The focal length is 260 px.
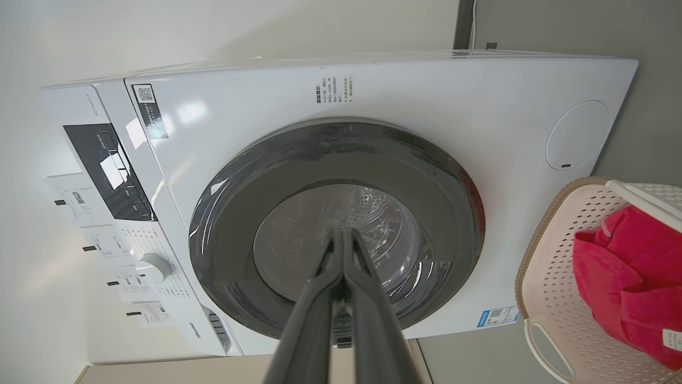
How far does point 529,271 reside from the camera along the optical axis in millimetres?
487

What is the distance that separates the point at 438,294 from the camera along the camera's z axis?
536 mm

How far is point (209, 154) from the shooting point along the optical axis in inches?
14.80

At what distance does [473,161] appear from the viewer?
421 millimetres

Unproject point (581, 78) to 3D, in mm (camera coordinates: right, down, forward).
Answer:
(358, -199, 369)

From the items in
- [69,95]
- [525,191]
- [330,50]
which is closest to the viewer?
[69,95]

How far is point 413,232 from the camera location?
48.9 centimetres

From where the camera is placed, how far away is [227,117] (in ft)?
1.152

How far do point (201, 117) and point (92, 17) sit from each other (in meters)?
0.837

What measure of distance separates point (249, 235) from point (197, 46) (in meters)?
0.749

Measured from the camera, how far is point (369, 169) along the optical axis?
14.58 inches

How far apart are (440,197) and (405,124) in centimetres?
12.4

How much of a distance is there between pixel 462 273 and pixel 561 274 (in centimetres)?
18.6

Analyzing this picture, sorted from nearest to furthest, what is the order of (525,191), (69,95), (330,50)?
1. (69,95)
2. (525,191)
3. (330,50)

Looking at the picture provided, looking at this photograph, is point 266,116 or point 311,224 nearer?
point 266,116

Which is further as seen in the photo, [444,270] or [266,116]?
[444,270]

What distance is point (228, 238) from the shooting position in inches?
16.68

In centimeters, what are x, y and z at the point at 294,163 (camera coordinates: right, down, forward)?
(-6.1, -6.7, 35.3)

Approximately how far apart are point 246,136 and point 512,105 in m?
0.389

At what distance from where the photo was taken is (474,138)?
15.72 inches

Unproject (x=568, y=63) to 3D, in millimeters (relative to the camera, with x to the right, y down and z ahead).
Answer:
(325, -212, 354)

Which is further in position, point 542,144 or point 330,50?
point 330,50

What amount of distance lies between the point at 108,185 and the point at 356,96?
415 mm
